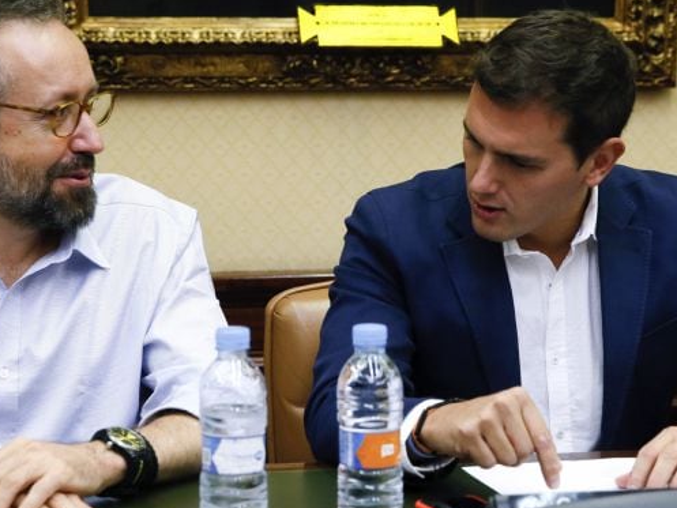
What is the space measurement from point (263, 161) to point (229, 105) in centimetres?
17

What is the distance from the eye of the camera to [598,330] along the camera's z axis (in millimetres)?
1992

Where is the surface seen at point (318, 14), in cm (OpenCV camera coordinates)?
(-5, -60, 297)

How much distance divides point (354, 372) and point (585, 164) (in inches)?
25.4

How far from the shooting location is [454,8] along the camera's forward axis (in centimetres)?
304

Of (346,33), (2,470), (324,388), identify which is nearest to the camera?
(2,470)

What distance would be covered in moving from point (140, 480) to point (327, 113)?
1710mm

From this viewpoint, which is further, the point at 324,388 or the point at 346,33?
the point at 346,33

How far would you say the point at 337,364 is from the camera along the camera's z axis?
1.78 metres

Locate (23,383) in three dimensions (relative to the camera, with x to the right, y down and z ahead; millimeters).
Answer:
(-502, 206, 1873)

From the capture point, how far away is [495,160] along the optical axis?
6.16 ft

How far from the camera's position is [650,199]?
2.08 metres

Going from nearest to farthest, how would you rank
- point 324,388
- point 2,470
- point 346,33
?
1. point 2,470
2. point 324,388
3. point 346,33

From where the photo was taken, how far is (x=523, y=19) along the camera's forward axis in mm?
1903

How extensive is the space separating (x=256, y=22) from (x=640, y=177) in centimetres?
120

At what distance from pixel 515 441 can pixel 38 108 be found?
94 cm

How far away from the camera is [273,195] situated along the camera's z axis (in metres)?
3.11

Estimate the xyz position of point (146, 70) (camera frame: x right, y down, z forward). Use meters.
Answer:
(-0.48, -0.46, 2.94)

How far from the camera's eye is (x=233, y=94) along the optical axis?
3.03 meters

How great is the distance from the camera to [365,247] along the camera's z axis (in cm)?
198

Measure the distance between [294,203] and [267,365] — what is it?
1087 millimetres

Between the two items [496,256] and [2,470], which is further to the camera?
[496,256]

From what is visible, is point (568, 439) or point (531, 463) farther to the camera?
point (568, 439)
